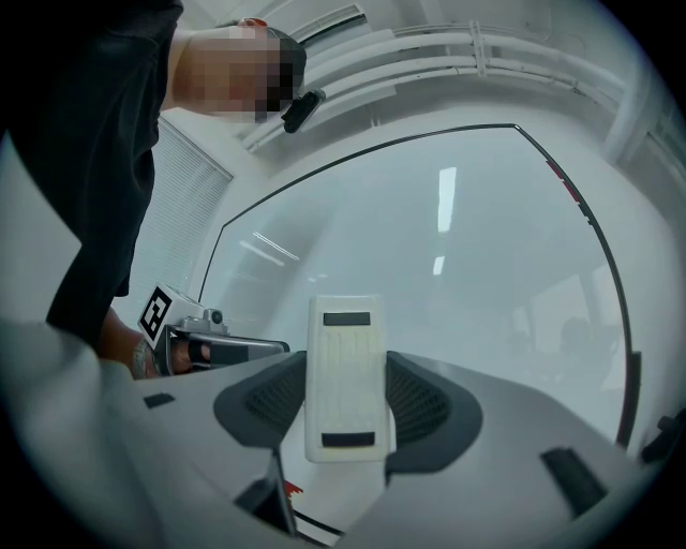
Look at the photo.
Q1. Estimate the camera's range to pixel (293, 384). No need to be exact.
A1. 0.09m.

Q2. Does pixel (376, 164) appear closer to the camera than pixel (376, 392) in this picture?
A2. No.

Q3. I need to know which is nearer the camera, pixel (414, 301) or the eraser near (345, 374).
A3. The eraser near (345, 374).

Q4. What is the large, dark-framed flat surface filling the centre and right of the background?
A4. A whiteboard

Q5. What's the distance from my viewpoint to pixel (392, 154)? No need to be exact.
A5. 0.34m.

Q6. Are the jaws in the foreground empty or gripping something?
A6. Gripping something

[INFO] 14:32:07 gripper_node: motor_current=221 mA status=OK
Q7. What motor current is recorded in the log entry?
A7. The recorded motor current is 221 mA.

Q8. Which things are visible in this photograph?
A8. A person in a dark top, a whiteboard, a pale rectangular object with two dark strips, a black-and-white square marker, window blinds and overhead pipes are visible.

